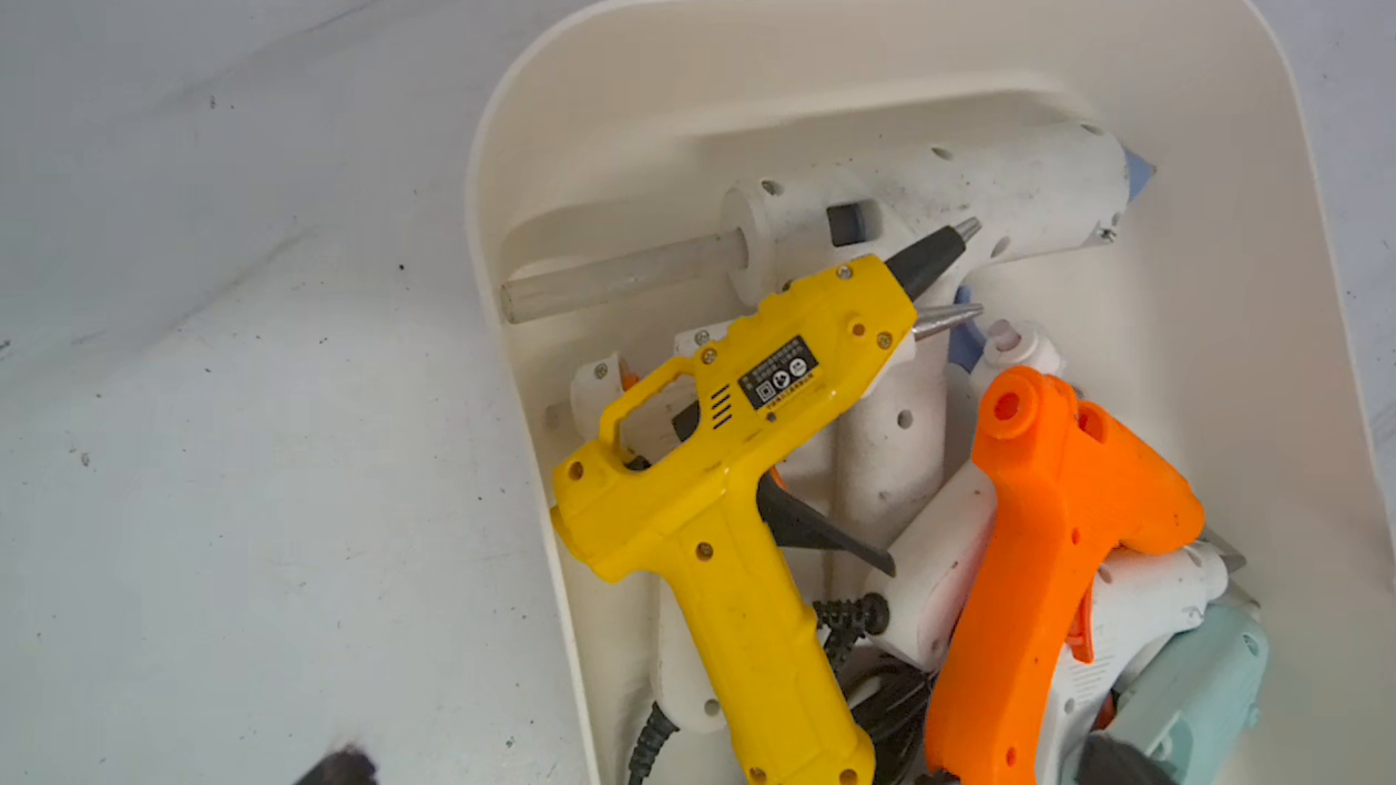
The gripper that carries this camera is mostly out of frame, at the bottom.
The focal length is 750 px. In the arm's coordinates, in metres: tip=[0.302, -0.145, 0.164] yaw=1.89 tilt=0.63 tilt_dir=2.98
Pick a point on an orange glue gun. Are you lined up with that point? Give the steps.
Orange glue gun: pixel (1091, 493)
Spot straight below the gripper: (556, 563)
Error right in the picture: about 0.139 m
Error up in the picture: about 0.022 m
Picture right, in the arm's axes = (cos(yaw), sin(yaw)) = (cos(1.89), sin(1.89)) = (-0.314, 0.949)
Picture up, in the arm's axes = (-sin(yaw), cos(yaw)) = (-0.949, -0.314)
Move = error right * picture right + error up * picture up = 0.139 * (-0.314, 0.949) + 0.022 * (-0.949, -0.314) = (-0.065, 0.125) m
New position = tip + move = (0.302, -0.145) + (-0.065, 0.125) = (0.237, -0.020) m
Distance to move = sqrt((-0.065)^2 + 0.125^2) = 0.141 m
Lined up (within 0.02 m)? 0.141 >= 0.02, so no
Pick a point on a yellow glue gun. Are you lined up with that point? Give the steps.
Yellow glue gun: pixel (670, 521)
Spot straight below the gripper: (556, 563)
Error right in the picture: about 0.022 m
Error up in the picture: about 0.018 m
Picture right, in the arm's axes = (cos(yaw), sin(yaw)) = (cos(1.89), sin(1.89)) = (-0.314, 0.949)
Picture up, in the arm's axes = (-sin(yaw), cos(yaw)) = (-0.949, -0.314)
Move = error right * picture right + error up * picture up = 0.022 * (-0.314, 0.949) + 0.018 * (-0.949, -0.314) = (-0.024, 0.015) m
New position = tip + move = (0.302, -0.145) + (-0.024, 0.015) = (0.278, -0.130) m
Distance to move = sqrt((-0.024)^2 + 0.015^2) = 0.028 m
Lined up (within 0.02 m)? 0.028 >= 0.02, so no
